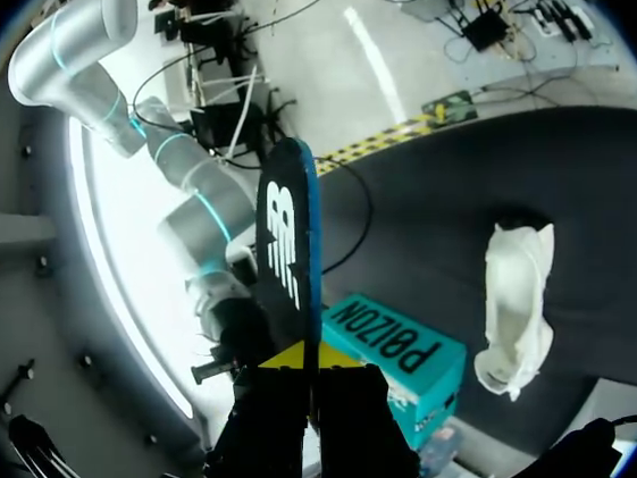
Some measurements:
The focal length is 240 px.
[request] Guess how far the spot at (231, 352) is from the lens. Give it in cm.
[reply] 20.7
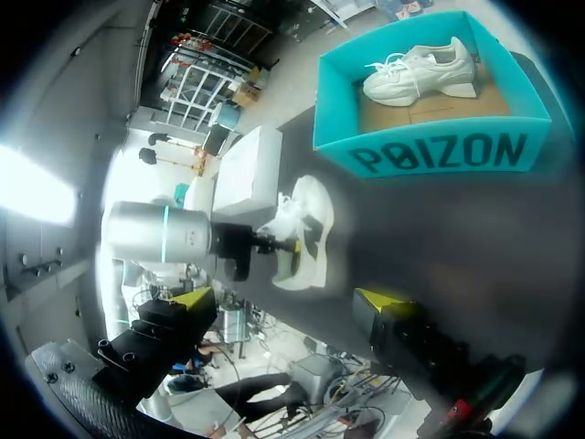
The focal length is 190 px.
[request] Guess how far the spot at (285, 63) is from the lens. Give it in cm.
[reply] 237.3
